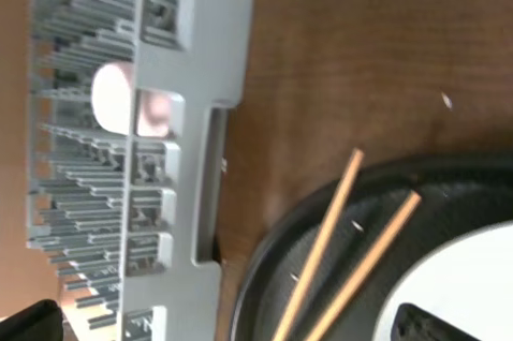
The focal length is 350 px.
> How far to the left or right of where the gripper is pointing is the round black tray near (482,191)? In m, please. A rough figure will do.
Looks like 0.13 m to the right.
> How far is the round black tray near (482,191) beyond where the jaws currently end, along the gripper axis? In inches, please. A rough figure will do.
3 in forward.
